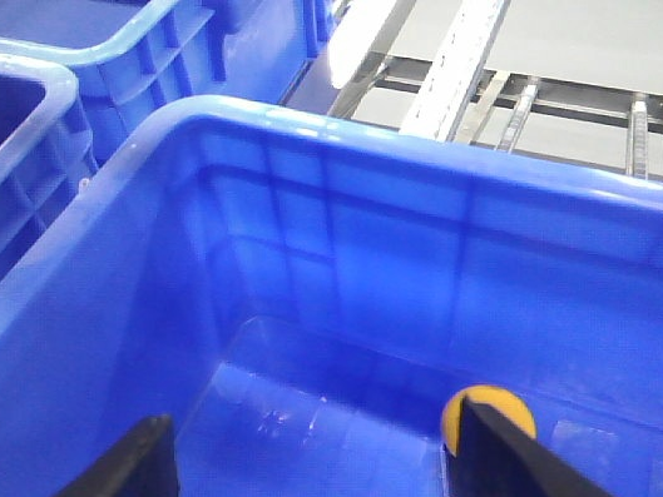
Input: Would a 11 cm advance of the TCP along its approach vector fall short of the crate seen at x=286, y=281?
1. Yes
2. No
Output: 1
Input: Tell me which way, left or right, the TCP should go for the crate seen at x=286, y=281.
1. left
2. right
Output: 1
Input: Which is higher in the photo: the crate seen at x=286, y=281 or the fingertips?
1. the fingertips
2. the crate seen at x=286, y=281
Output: 2
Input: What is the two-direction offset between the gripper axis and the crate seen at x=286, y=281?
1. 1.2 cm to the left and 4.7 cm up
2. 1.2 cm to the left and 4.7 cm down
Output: 2
